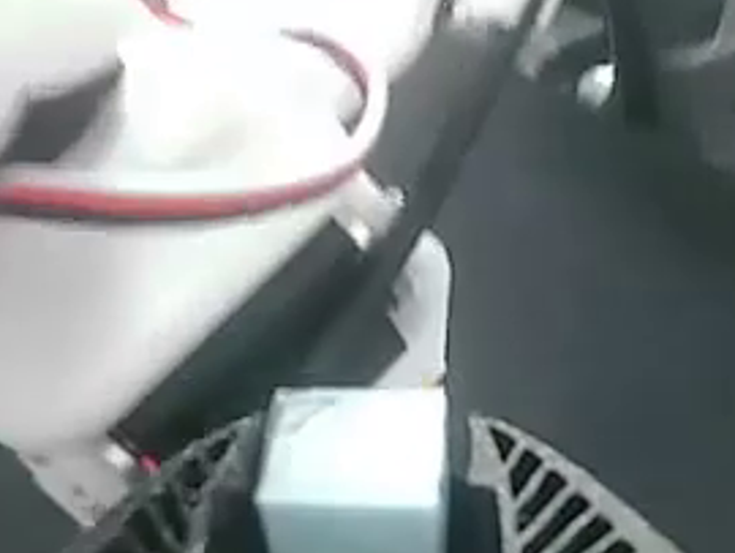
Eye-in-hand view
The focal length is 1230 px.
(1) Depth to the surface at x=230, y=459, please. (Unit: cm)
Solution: Estimated at 12.5 cm.
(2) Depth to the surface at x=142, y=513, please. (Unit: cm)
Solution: Estimated at 11.6 cm.
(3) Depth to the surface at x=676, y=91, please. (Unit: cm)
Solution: Estimated at 78.7 cm.
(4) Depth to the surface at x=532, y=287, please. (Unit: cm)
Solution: Estimated at 51.4 cm.
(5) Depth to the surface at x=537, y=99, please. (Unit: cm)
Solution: Estimated at 66.0 cm.
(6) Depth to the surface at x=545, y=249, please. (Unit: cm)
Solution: Estimated at 53.9 cm.
